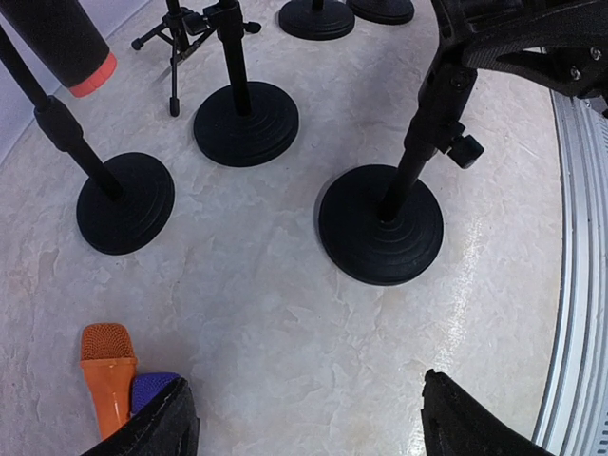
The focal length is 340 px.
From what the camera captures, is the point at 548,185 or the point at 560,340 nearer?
the point at 560,340

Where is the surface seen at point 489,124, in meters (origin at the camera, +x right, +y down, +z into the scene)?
(0.228, -0.128, 0.359)

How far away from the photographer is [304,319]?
267mm

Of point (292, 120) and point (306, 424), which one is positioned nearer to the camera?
point (306, 424)

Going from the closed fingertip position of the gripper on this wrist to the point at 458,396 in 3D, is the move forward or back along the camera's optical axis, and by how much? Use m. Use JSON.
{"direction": "back", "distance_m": 0.020}

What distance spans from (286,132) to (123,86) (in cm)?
24.9

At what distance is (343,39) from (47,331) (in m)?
0.501

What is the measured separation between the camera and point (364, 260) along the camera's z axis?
27.5 centimetres

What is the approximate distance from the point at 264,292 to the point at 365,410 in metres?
0.128

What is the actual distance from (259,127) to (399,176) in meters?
0.161

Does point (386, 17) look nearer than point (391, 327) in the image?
No

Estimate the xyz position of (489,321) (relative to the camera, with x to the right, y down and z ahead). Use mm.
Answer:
(168, 84, 266)

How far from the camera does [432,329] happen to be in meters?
0.264

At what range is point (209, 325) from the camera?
26.3 centimetres

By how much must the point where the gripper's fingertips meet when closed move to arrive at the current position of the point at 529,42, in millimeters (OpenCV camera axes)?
(86, -123, 2)

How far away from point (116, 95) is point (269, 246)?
0.299m

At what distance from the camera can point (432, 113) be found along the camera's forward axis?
0.511 ft

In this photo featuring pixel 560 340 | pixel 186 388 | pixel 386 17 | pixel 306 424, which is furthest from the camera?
pixel 386 17

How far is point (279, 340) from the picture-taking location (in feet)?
0.852

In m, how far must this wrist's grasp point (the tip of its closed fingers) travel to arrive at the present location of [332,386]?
0.169

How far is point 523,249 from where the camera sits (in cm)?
29.5

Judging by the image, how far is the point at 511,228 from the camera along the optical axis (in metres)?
0.304

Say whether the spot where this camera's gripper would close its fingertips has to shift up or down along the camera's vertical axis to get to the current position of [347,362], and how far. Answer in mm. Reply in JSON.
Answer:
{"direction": "down", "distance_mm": 56}

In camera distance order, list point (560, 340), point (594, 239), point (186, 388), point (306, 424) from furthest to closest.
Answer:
point (594, 239) > point (560, 340) > point (306, 424) > point (186, 388)

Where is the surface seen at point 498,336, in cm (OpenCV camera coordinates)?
(17.6, 9.8, 26.0)

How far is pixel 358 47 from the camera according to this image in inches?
16.06

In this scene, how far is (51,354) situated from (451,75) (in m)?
0.379
